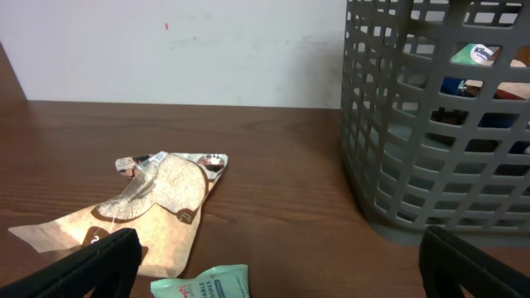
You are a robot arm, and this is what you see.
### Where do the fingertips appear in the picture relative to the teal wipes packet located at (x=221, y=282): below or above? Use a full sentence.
In the picture, the fingertips are above the teal wipes packet located at (x=221, y=282).

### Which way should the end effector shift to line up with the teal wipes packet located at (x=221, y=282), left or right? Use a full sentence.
Measured against the claw, the teal wipes packet located at (x=221, y=282) lies left.

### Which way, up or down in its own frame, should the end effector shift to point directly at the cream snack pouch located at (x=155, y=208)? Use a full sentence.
To aim directly at the cream snack pouch located at (x=155, y=208), the end effector must shift, in its own frame, down.

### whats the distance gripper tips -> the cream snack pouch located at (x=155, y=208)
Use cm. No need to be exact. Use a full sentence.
Distance from the claw tips to the cream snack pouch located at (x=155, y=208) is estimated at 25 centimetres.

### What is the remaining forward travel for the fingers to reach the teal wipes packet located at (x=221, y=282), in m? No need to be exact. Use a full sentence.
The fingertips would draw level with the teal wipes packet located at (x=221, y=282) after a forward move of 0.08 metres.

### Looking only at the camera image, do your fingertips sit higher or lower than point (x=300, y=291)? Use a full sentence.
In the camera image, the fingertips appear higher than point (x=300, y=291).

